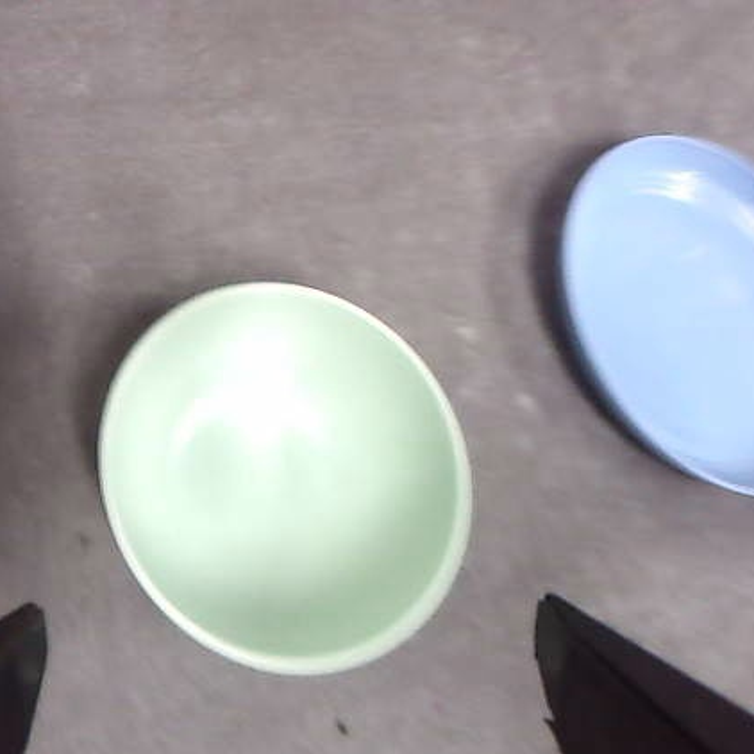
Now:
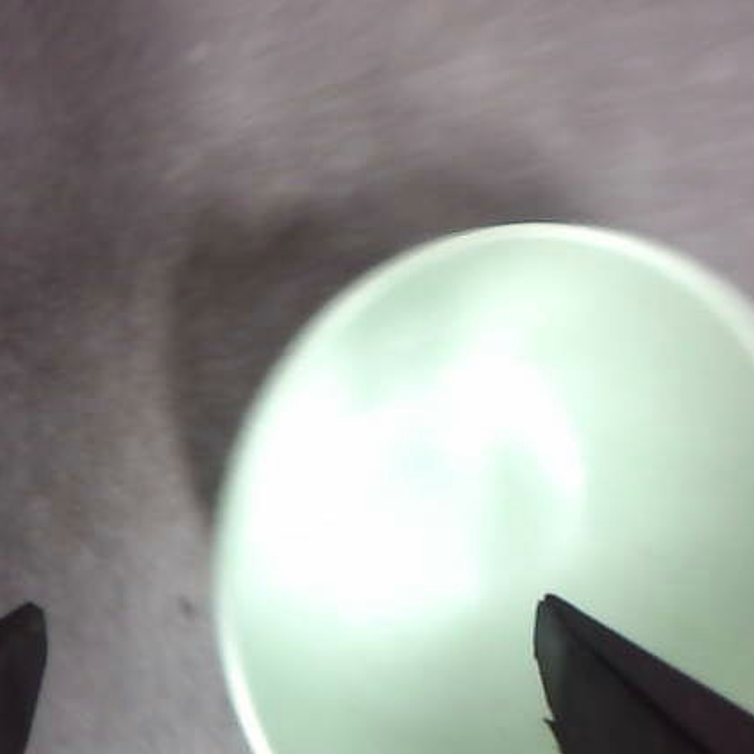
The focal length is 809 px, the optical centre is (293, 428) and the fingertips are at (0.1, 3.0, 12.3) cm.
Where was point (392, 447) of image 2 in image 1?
[206, 431]
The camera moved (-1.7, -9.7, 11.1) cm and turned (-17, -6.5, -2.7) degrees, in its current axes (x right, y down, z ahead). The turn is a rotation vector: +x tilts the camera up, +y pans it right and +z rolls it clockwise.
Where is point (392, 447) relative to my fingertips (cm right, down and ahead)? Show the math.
Match in image 1: (206, 431)
Lens distortion: small
With the camera's turn undone = (206, 431) rotated by (17, 6.5, 2.7) degrees = (303, 182)
Parallax in y = 182 − 447 = -265 px
Pixels from centre = 182 − 428 = -246 px
Depth = (focal length × move down − pixels from centre × move ahead) ÷ parallax = (809 × (-9.7) − (-246) × 11.1) ÷ (-265) = (-7847.3 − (-2730.6)) ÷ (-265) = -5116.7 ÷ (-265) = 19.3 cm
Right of the camera = (x − centre x) × depth ÷ focal length = (392 − 293) × 19.3 ÷ 809 = 2.4 cm
Down from the camera = (y − centre y) × depth ÷ focal length = (447 − 428) × 19.3 ÷ 809 = 0.5 cm
From the fingertips = (right, down, depth) − fingertips = (2.4, 0.5, 19.3) − (0.1, 3.0, 12.3) = (2.3, -2.5, 7.0) cm
Would the fingertips close on that exact spot? no
